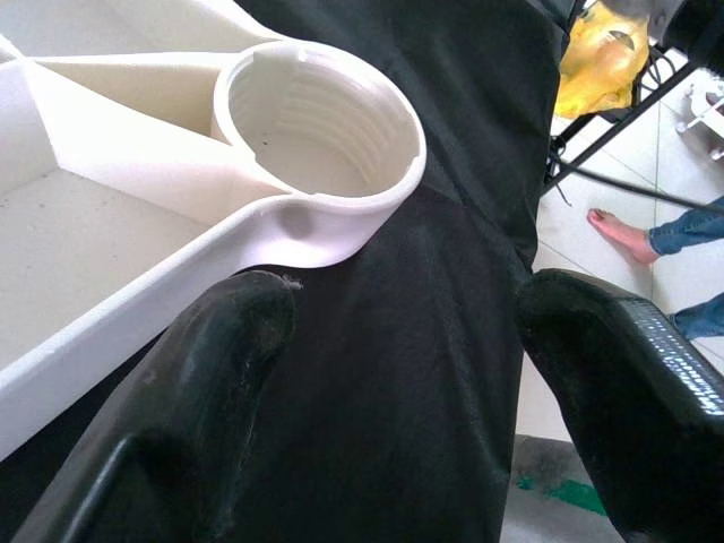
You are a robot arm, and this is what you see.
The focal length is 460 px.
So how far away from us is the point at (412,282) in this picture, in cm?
The camera is 15.4 cm from the point at (412,282).
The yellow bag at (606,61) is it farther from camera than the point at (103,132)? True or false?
true
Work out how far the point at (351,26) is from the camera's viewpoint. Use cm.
Around 19.0 cm.
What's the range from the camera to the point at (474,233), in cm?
The camera is 17.4 cm from the point at (474,233).
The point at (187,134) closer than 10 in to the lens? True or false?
true
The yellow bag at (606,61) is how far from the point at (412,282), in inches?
~34.8 in
